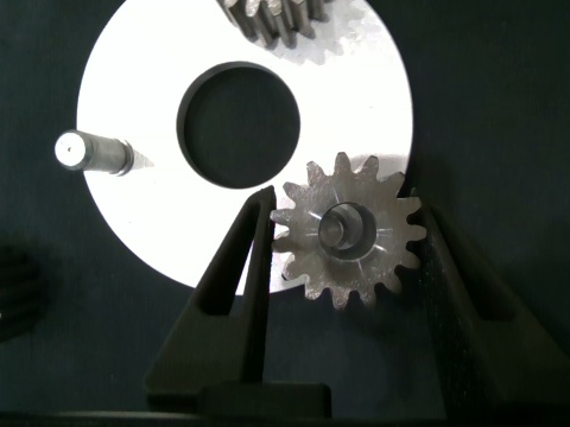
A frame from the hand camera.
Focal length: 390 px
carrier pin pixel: (343, 225)
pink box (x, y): no pink box in view
